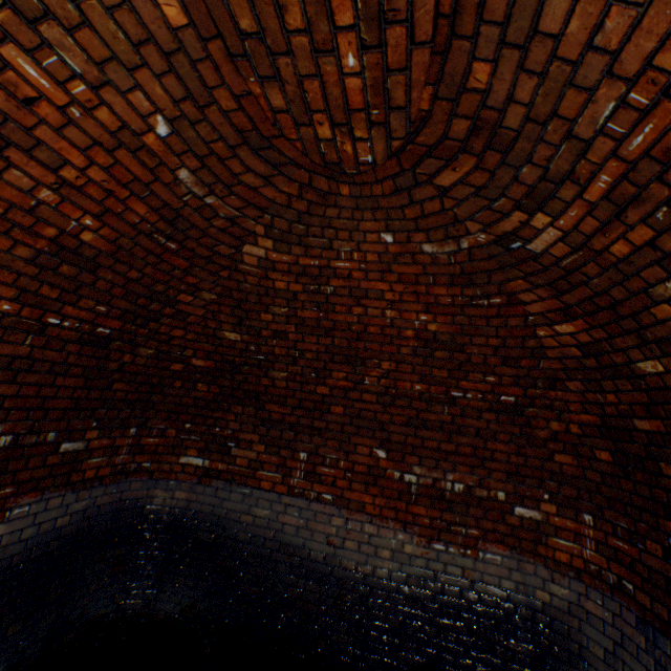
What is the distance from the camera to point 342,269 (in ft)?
9.47

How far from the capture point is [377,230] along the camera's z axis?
2.51 meters

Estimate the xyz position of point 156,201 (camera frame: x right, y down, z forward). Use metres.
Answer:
(-1.17, -0.88, 2.20)

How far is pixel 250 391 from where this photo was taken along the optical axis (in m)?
3.74

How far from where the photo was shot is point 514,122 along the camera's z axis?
4.88 feet

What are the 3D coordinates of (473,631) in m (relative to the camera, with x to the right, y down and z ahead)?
(1.25, 2.68, 3.04)

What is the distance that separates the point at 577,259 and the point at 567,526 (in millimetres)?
2389

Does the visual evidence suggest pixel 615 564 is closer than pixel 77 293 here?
No

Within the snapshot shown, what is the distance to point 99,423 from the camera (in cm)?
308

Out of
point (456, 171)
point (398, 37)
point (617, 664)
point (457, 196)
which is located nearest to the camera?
point (398, 37)

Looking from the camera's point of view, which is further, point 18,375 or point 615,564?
point 615,564

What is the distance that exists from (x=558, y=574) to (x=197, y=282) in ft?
13.4

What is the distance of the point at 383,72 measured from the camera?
4.42 feet

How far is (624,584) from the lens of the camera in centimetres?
251

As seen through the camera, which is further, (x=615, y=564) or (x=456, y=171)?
(x=615, y=564)

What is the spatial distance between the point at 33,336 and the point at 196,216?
54.5 inches

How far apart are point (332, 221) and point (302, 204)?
258 mm

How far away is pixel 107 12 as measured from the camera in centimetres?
129

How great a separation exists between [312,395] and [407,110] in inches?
107

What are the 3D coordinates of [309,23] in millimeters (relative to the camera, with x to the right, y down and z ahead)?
(-93, -1128, 1213)

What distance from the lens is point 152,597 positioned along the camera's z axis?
3.56m

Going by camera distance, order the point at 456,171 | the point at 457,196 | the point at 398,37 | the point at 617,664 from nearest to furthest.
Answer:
1. the point at 398,37
2. the point at 456,171
3. the point at 457,196
4. the point at 617,664

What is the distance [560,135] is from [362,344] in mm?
2192
